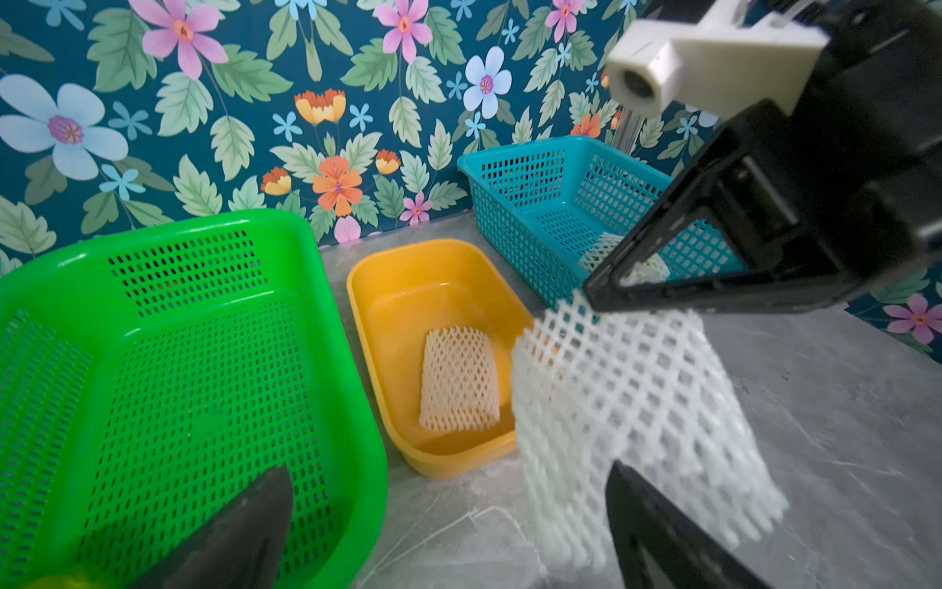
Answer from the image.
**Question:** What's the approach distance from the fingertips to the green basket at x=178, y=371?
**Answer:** 21 cm

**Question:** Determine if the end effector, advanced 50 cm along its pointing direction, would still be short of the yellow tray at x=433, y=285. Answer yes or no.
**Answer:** no

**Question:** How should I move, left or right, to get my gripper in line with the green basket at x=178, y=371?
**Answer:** left

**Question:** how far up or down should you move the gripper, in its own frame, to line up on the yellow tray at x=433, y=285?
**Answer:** 10 cm down

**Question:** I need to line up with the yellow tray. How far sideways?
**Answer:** 3 cm left

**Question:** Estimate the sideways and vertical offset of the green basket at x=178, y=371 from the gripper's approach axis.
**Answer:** 29 cm left; 13 cm down

